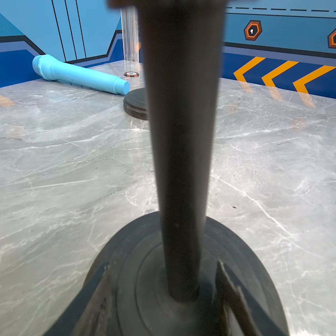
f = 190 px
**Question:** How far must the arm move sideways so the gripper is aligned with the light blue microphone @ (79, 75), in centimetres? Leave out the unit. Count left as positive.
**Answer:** 17.7

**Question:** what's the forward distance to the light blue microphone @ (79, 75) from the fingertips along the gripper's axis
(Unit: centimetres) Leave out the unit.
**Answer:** 36.5

